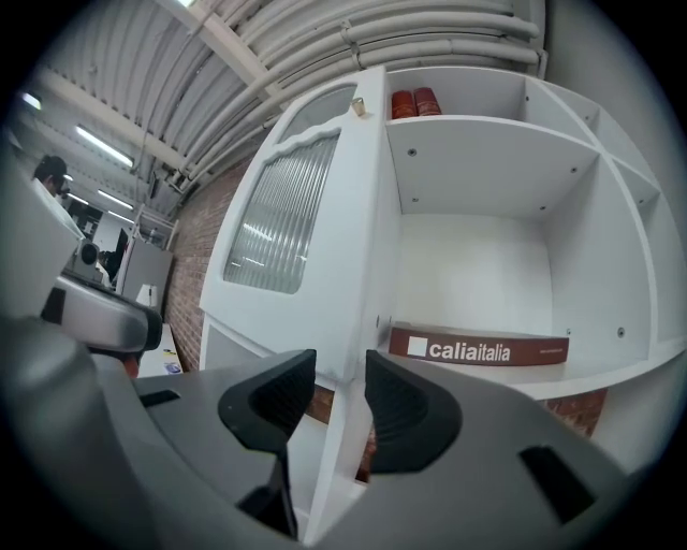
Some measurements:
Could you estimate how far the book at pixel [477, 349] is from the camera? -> Approx. 13.5 centimeters
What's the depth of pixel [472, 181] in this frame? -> Approx. 23.3 centimeters
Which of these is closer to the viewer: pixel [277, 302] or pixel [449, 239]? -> Pixel [277, 302]
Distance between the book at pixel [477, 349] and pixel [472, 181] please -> Approx. 29.1 centimeters
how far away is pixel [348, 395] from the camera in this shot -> Approx. 12.1 centimeters
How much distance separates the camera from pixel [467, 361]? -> Approx. 13.5 centimeters
